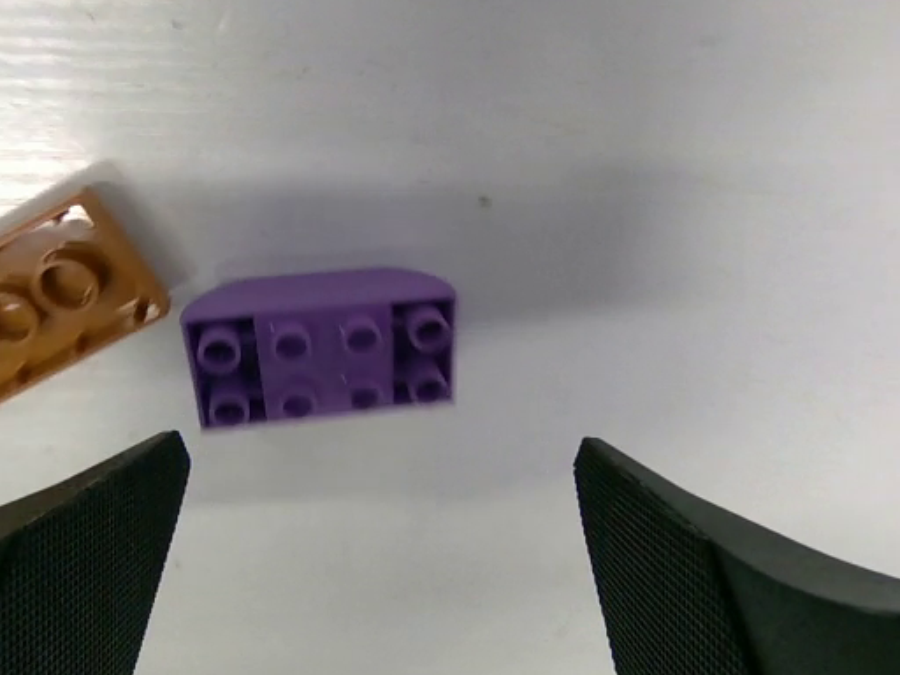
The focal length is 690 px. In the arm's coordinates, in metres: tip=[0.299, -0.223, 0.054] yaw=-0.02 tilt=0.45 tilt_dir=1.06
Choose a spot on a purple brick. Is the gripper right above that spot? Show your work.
Purple brick: at (320, 352)
Where the gripper would land: (362, 395)
Gap right in the picture ~ -0.009 m
Gap up in the picture ~ 0.012 m
Picture right, in the arm's axes = (cos(yaw), sin(yaw)) = (cos(-0.02), sin(-0.02)) = (1.000, -0.020)
Picture up, in the arm's axes = (-sin(yaw), cos(yaw)) = (0.020, 1.000)
Move = gap right * picture right + gap up * picture up = -0.009 * (1.000, -0.020) + 0.012 * (0.020, 1.000) = (-0.009, 0.012) m
Target = tip + move = (0.299, -0.223) + (-0.009, 0.012) = (0.290, -0.211) m
Length of the move = sqrt((-0.009)**2 + 0.012**2) = 0.015 m
Lined up (within 0.02 m)? 0.015 < 0.02, so yes
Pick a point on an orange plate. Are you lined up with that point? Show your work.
Orange plate: at (4, 308)
Where the gripper would land: (362, 395)
Gap right in the picture ~ -0.080 m
Gap up in the picture ~ 0.022 m
Picture right, in the arm's axes = (cos(yaw), sin(yaw)) = (cos(-0.02), sin(-0.02)) = (1.000, -0.020)
Picture up, in the arm's axes = (-sin(yaw), cos(yaw)) = (0.020, 1.000)
Move = gap right * picture right + gap up * picture up = -0.080 * (1.000, -0.020) + 0.022 * (0.020, 1.000) = (-0.080, 0.024) m
Target = tip + move = (0.299, -0.223) + (-0.080, 0.024) = (0.219, -0.199) m
Length of the move = sqrt((-0.080)**2 + 0.024**2) = 0.084 m
Lined up (within 0.02 m)? 0.084 >= 0.02, so no
